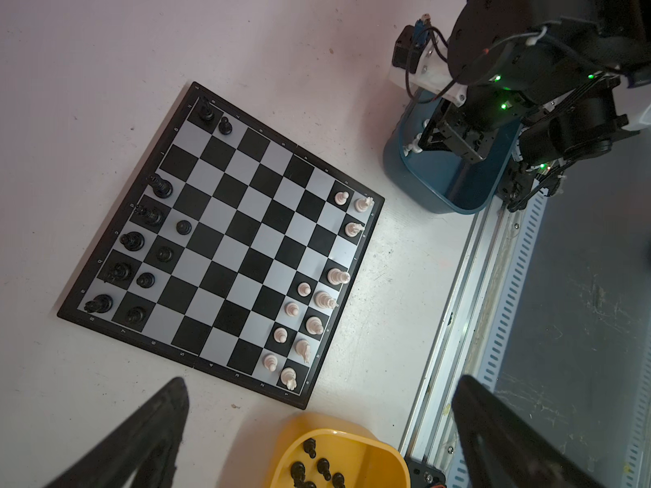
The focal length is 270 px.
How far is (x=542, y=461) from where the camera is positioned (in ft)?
0.20

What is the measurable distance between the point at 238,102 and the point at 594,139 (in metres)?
0.47

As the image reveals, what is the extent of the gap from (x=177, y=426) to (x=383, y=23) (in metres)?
0.53

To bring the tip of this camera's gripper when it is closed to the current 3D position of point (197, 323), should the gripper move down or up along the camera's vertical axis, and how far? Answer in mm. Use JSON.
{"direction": "down", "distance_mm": 35}

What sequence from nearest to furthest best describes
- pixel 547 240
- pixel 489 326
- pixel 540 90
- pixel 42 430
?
pixel 540 90 < pixel 42 430 < pixel 489 326 < pixel 547 240

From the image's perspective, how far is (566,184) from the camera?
21.01 inches

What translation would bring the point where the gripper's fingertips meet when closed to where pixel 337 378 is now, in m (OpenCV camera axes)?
(0.019, 0.119, 0.276)

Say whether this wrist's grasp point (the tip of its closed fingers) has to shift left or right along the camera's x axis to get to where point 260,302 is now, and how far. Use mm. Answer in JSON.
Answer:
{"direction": "left", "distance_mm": 76}

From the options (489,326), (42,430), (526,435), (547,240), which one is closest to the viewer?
(526,435)

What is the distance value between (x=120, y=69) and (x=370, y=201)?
1.098ft

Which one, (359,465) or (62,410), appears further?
(359,465)

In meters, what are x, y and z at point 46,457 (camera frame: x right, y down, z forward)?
(-0.281, 0.200, 0.271)

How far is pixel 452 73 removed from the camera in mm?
225

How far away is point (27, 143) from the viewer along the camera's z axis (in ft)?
0.93

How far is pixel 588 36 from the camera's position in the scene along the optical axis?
17.9 cm

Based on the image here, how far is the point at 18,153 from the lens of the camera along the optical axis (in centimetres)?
27.9

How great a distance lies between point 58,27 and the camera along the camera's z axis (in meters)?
0.30

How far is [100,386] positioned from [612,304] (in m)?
0.84

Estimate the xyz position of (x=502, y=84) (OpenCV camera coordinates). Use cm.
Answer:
(14.0, -11.9, 21.9)

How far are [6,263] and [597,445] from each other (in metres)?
0.90

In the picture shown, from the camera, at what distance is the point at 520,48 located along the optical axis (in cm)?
18.4

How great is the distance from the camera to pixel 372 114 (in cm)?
41.3

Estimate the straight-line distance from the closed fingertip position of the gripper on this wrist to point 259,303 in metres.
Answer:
0.25

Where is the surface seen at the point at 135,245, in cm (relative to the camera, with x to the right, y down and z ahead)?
(-20.3, 0.1, 28.6)

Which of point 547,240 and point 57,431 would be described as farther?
point 547,240

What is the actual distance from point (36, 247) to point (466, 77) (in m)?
0.44

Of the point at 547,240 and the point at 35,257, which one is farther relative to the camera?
the point at 547,240
